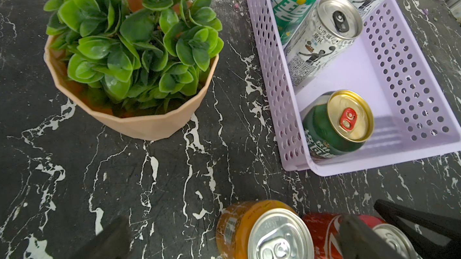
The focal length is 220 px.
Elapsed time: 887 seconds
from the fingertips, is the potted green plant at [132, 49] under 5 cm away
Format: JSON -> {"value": false}
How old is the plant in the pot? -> I can't tell the plant's age from the photo.
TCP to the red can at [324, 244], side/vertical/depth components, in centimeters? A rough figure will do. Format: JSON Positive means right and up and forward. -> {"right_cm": 9, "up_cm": -13, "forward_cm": 7}
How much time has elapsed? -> The elapsed time is 887 seconds.
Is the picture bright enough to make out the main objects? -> Yes, the lighting is good enough to see the main objects clearly.
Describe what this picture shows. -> A potted green plant, a pale purple basket with cans in it, and more cans beside a black gripper sit on a dark surface with white marbled veins.
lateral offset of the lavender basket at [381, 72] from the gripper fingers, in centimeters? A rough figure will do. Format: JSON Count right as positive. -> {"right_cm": 27}
